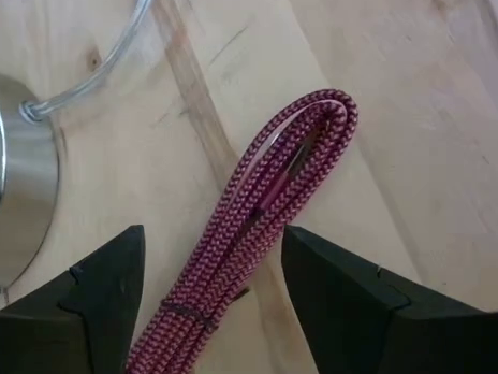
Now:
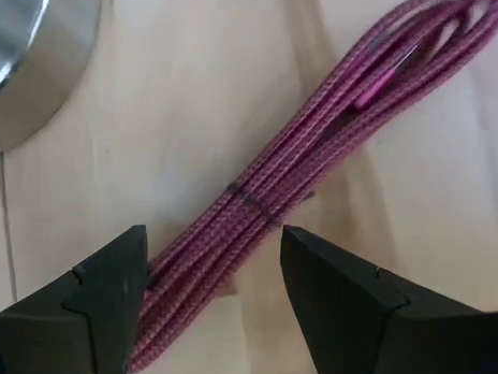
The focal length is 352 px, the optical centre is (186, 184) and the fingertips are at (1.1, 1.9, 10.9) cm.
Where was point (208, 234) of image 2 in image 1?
[155, 344]
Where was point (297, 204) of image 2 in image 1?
[229, 304]
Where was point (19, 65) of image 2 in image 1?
[0, 203]
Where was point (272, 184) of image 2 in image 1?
[201, 288]
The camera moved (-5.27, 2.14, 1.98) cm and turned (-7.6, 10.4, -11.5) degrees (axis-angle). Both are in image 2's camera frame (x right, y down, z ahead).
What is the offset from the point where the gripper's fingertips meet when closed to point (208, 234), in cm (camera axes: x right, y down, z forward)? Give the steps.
Match in image 1: (155, 344)
Lens distortion: small
Corrected for the turn = (155, 344) rotated by (7.6, -10.4, 11.5) degrees = (65, 280)
Shift in x = 65 - 208 = -143 px
Pixels from centre = 65 - 186 = -121 px
Depth = (focal length × move right - pixels from centre × move ahead) / shift = (352 × (-5.27) - (-121) × 1.98) / (-143) = (-1855.04 - (-239.58)) / (-143) = -1615.46 / (-143) = 11.3 cm
Right of the camera = (x - centre x) × depth / focal length = (208 - 186) × 11.3 / 352 = 0.7 cm
Down from the camera = (y - centre y) × depth / focal length = (234 - 184) × 11.3 / 352 = 1.6 cm
Offset = (right, down, depth) - fingertips = (0.7, 1.6, 11.3) - (1.1, 1.9, 10.9) = (-0.4, -0.3, 0.4) cm
Between the fingers? yes
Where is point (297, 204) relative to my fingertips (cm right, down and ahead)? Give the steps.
Match in image 1: (229, 304)
Lens distortion: small
Corrected for the turn = (229, 304) rotated by (7.6, -10.4, 11.5) degrees = (145, 254)
Shift in x = 145 - 297 = -152 px
Pixels from centre = 145 - 186 = -41 px
Depth = (focal length × move right - pixels from centre × move ahead) / shift = (352 × (-5.27) - (-41) × 1.98) / (-152) = (-1855.04 - (-81.18)) / (-152) = -1773.86 / (-152) = 11.7 cm
Right of the camera = (x - centre x) × depth / focal length = (297 - 186) × 11.7 / 352 = 3.7 cm
Down from the camera = (y - centre y) × depth / focal length = (204 - 184) × 11.7 / 352 = 0.7 cm
Offset = (right, down, depth) - fingertips = (3.7, 0.7, 11.7) - (1.1, 1.9, 10.9) = (2.6, -1.2, 0.8) cm
Between the fingers? maybe
